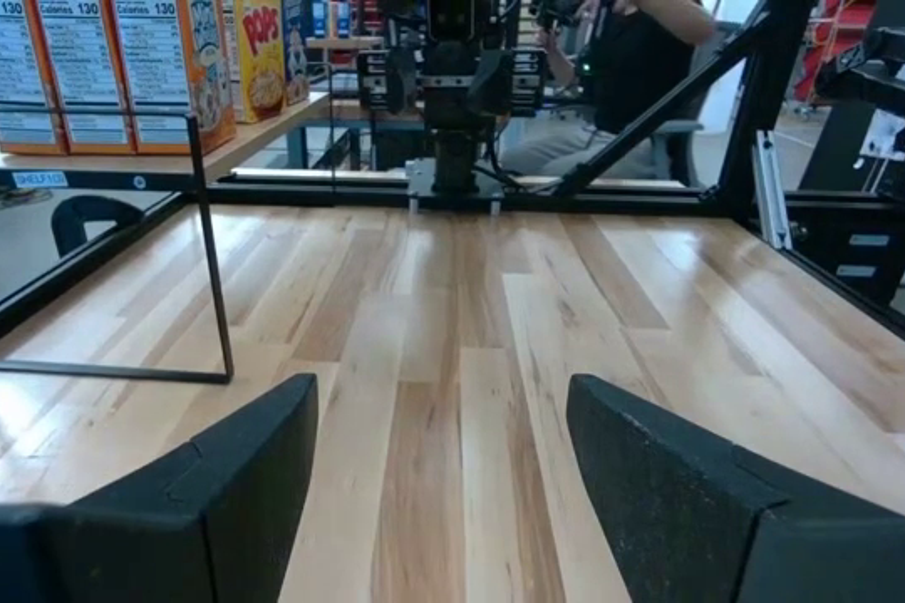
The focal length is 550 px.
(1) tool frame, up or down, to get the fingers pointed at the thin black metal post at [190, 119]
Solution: up
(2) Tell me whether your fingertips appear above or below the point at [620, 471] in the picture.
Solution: above
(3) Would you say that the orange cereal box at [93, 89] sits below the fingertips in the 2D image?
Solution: no
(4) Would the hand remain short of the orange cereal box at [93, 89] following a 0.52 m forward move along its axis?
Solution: no
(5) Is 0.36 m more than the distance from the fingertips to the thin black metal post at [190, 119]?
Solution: yes
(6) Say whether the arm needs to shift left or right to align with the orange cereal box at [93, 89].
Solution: left
